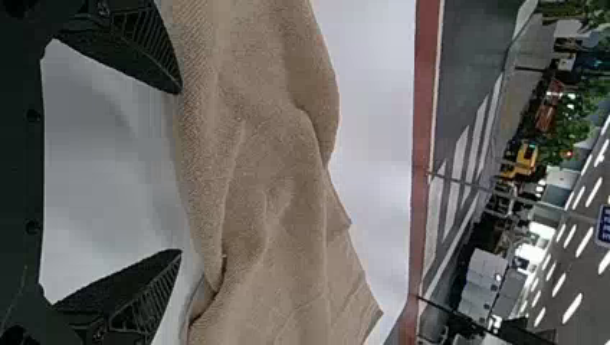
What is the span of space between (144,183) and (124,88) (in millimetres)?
65

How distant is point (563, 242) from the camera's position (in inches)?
319.24

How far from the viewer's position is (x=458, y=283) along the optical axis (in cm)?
854.6

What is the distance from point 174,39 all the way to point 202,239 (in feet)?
0.51

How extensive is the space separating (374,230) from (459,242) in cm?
768.7

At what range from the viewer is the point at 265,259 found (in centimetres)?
33.9

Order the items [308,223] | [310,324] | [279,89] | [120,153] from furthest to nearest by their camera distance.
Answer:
1. [310,324]
2. [308,223]
3. [279,89]
4. [120,153]

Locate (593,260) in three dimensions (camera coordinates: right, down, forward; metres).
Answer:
(6.035, 1.881, 6.467)

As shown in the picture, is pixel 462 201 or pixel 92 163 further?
pixel 462 201

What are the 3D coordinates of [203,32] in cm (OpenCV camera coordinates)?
(-7.1, -9.7, 21.5)

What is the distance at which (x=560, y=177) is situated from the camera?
941.0cm

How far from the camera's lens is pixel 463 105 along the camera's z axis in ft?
13.43

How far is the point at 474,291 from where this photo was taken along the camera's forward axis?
8.29 meters

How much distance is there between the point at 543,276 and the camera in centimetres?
815.6

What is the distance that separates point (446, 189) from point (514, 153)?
4.97 metres

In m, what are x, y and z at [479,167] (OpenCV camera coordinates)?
(3.634, -0.078, 6.451)

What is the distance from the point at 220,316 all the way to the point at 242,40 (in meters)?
0.25

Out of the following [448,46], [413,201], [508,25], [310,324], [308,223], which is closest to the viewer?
[308,223]

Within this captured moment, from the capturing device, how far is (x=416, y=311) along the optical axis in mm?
5546

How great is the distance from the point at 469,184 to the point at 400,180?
3.23 m

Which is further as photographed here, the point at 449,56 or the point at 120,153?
the point at 449,56

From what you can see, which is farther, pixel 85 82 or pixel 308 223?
pixel 308 223

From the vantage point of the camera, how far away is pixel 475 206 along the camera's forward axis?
25.058 feet
